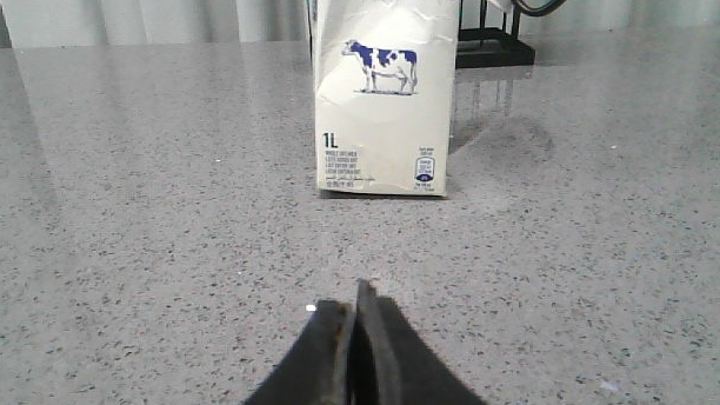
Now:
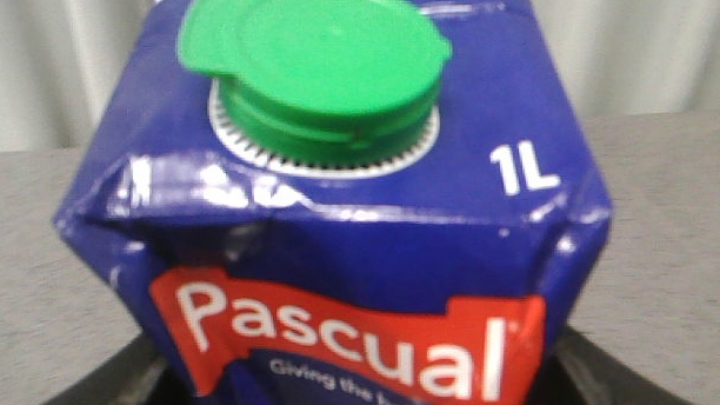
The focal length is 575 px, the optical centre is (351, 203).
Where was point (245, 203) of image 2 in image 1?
out of view
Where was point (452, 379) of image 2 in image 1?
out of view
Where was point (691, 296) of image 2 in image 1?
[700, 88]
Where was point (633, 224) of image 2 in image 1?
[661, 65]
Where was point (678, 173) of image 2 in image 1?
[704, 47]
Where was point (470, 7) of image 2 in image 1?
out of view
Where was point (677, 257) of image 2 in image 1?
[693, 76]
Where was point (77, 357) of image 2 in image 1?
[251, 107]
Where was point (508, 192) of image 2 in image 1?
out of view
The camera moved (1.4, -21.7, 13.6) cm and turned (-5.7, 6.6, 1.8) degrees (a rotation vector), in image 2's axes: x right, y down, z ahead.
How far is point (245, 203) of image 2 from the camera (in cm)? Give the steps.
Same point in image 1: out of view, so can't triangulate
Estimated depth: about 6.2 cm
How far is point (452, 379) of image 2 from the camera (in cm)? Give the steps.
Same point in image 1: out of view, so can't triangulate
Estimated depth: about 7.2 cm
